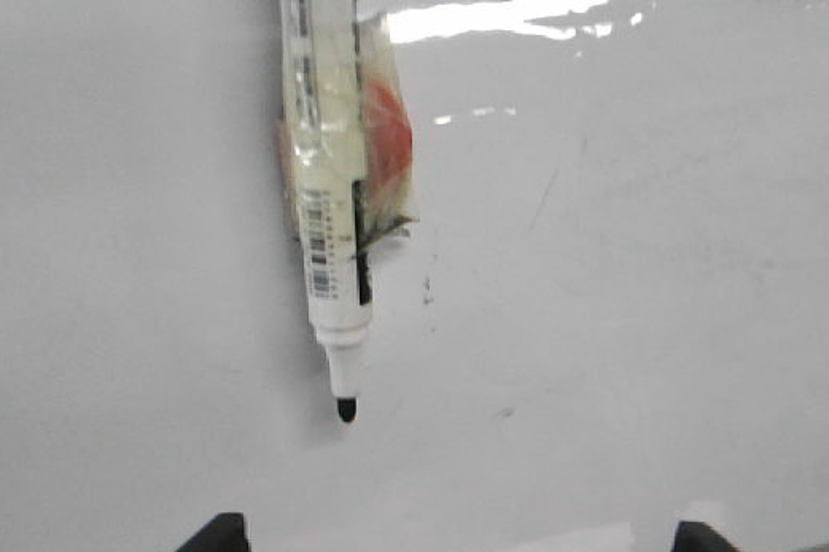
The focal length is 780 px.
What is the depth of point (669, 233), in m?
0.209
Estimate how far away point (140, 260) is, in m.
0.184
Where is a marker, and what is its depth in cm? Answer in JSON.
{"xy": [320, 31], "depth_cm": 15.4}
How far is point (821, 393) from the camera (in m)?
0.236
